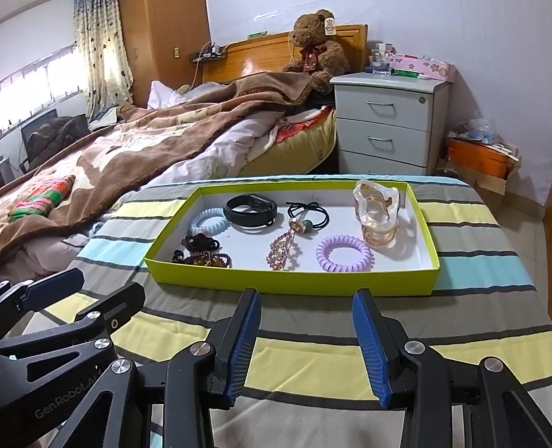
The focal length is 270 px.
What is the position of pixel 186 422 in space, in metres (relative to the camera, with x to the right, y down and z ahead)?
(-0.023, 0.047, 0.050)

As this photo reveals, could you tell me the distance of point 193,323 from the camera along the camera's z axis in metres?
0.223

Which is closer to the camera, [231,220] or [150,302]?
[150,302]

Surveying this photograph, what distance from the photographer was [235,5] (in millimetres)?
1587

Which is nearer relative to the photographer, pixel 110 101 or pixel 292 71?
pixel 292 71

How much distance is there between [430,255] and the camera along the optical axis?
0.694 feet

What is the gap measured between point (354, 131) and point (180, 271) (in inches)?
36.96

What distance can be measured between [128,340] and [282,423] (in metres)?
0.160

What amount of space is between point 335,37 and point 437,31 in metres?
0.524

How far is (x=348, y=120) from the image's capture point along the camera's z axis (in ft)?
3.229

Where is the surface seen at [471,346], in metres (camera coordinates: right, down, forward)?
(0.148, 0.095, 0.155)

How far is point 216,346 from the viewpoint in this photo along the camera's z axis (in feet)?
0.272

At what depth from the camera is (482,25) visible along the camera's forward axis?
71.0 centimetres

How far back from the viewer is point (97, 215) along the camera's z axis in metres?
0.553

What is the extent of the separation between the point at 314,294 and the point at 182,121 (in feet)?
3.971

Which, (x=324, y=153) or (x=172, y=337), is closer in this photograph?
(x=172, y=337)

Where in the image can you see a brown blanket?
[129,143]

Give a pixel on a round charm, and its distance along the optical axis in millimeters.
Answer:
[297, 226], 293 millimeters

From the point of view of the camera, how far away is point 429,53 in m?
0.970
